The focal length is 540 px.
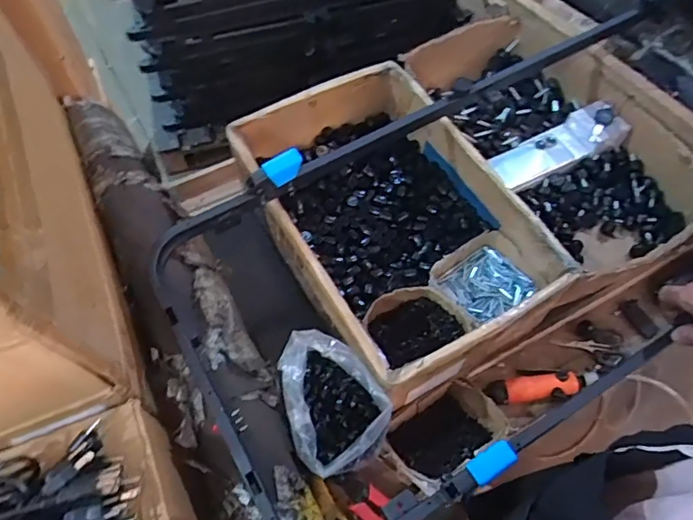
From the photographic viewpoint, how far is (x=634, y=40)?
95.4cm

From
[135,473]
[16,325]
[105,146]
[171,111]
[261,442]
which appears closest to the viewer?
[16,325]

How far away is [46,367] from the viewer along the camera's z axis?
50.5cm

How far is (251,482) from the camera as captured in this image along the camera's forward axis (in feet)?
2.000

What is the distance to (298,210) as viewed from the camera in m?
0.972

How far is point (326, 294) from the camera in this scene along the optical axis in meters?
0.774

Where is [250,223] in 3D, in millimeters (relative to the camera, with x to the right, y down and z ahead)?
(-188, -72, 1059)

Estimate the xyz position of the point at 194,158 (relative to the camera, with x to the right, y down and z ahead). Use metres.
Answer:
(-0.543, -0.362, 1.932)

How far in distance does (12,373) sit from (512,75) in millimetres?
797

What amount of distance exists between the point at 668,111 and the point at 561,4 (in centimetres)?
39.8

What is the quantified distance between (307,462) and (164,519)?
183mm

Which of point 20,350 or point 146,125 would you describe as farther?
point 146,125

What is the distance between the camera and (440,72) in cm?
112.4

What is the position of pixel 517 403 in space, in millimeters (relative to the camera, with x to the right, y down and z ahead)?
(281, 237, 890)

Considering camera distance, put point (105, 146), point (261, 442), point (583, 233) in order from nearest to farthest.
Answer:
1. point (261, 442)
2. point (105, 146)
3. point (583, 233)

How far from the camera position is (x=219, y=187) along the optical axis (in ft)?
3.727

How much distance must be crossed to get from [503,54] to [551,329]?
0.571 meters

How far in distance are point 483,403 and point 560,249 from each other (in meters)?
0.264

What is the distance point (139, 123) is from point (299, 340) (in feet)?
5.315

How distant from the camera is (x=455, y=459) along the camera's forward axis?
0.807 metres

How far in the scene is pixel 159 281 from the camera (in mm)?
729

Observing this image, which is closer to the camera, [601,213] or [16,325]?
[16,325]
